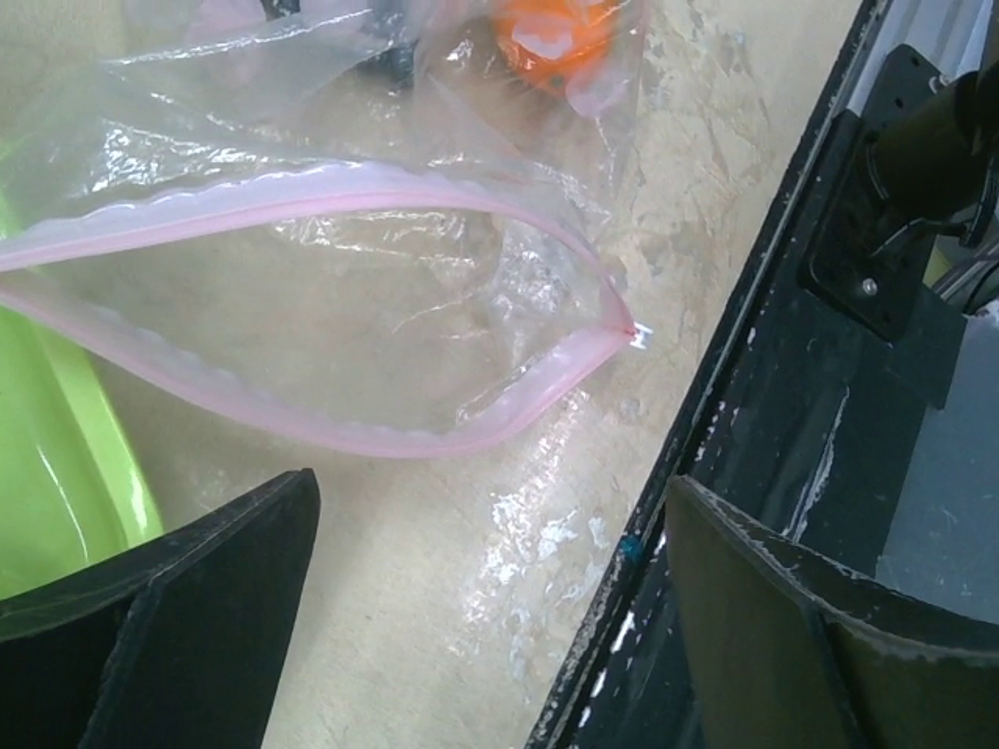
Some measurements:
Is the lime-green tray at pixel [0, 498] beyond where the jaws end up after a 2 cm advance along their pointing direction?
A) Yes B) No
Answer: A)
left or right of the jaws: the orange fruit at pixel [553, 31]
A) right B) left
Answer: A)
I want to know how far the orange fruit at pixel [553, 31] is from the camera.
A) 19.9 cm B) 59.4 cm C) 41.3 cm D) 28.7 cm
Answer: D)
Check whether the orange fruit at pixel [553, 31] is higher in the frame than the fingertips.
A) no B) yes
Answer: B)
